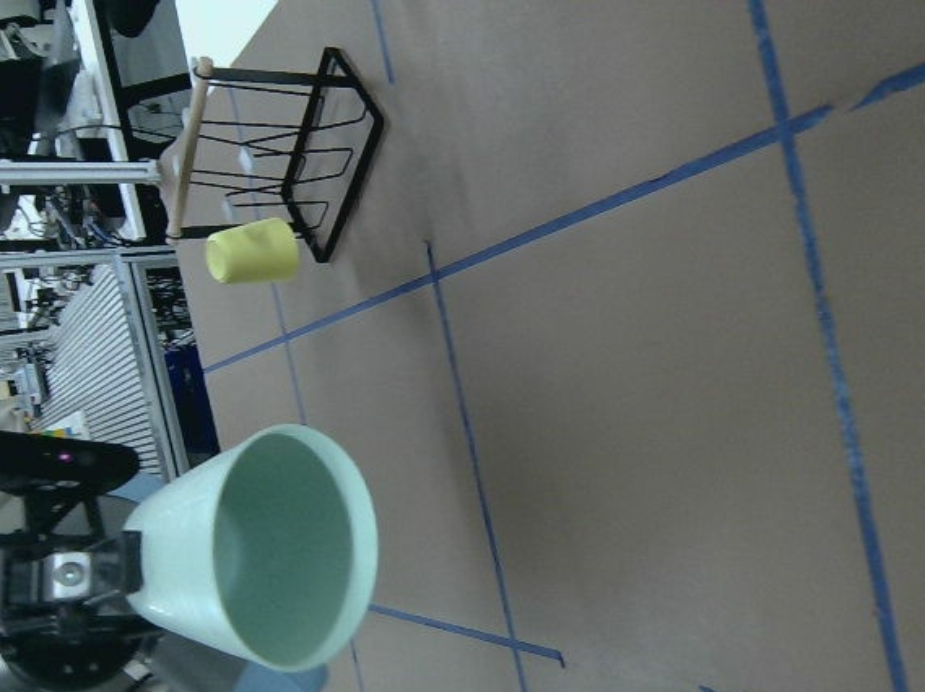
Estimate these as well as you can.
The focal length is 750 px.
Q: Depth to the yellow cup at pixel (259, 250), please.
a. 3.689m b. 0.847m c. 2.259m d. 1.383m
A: b.
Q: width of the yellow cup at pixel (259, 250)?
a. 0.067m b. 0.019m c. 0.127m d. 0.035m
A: a.
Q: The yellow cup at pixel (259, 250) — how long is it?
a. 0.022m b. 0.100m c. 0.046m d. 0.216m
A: b.
